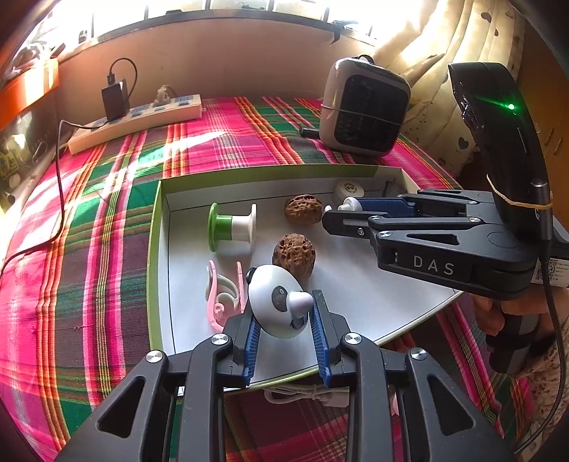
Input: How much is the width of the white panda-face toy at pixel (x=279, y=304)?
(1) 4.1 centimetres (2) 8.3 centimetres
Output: (1)
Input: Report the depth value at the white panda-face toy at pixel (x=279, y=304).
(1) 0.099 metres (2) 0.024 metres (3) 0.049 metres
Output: (1)
